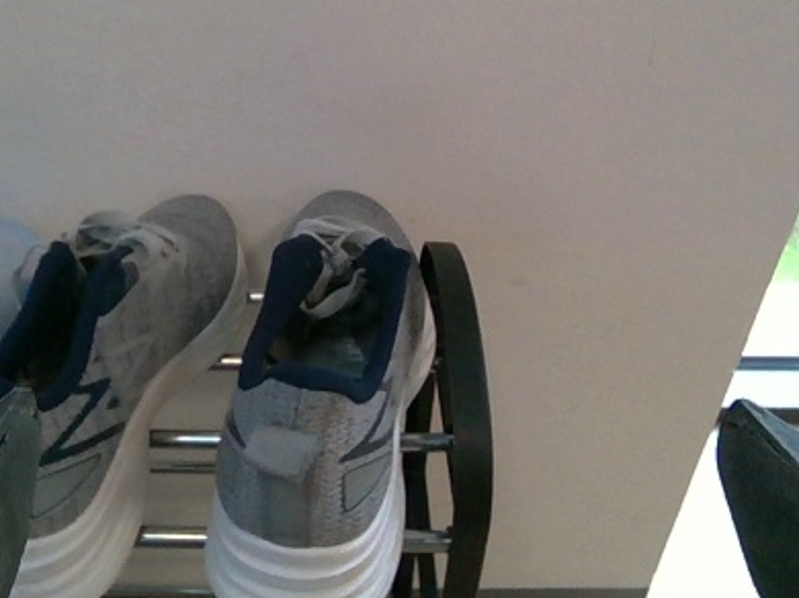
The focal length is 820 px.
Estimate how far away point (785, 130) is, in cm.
49.1
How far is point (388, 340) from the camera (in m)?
0.353
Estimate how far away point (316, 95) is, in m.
0.481
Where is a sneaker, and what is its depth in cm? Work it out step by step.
Position in the image: (306, 529)
Opposite edges: (234, 397), (401, 425)
Span in pixels = sqrt((401 - 234)**2 + (425 - 397)**2) = 169 px
True span ~ 7.1 cm
Distance from the camera = focal length * true span / span in pixels = 820 * 7.1 / 169 = 34.4 cm
